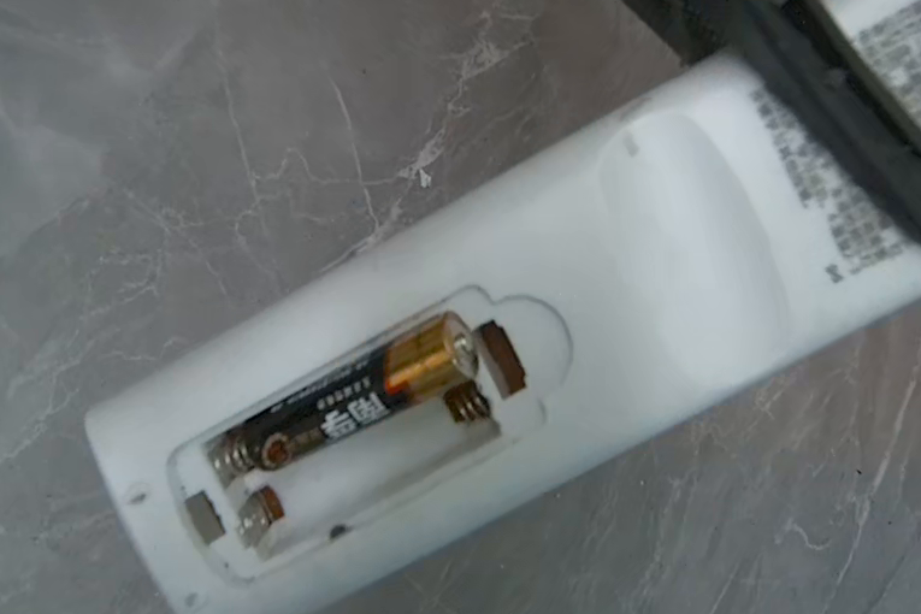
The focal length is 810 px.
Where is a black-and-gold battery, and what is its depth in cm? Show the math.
Pixel: (408, 370)
Edge pixels: (212, 463), (472, 340)
Apparent size = sqrt((472 - 212)^2 + (463 - 340)^2) = 288 px
Real size ≈ 4.9 cm
Depth = focal length * real size / apparent size = 810 * 4.9 / 288 = 13.8 cm
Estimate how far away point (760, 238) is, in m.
0.129
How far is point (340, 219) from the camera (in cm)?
34.9
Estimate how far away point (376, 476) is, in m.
0.139
